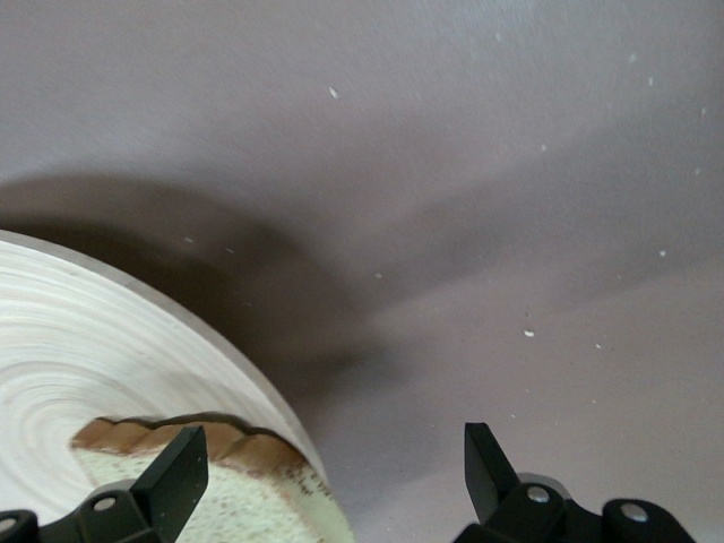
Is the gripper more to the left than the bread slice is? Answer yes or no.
No

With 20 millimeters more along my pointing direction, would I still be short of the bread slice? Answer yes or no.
Yes

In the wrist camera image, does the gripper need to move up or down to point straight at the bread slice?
Down, as the camera sees it.

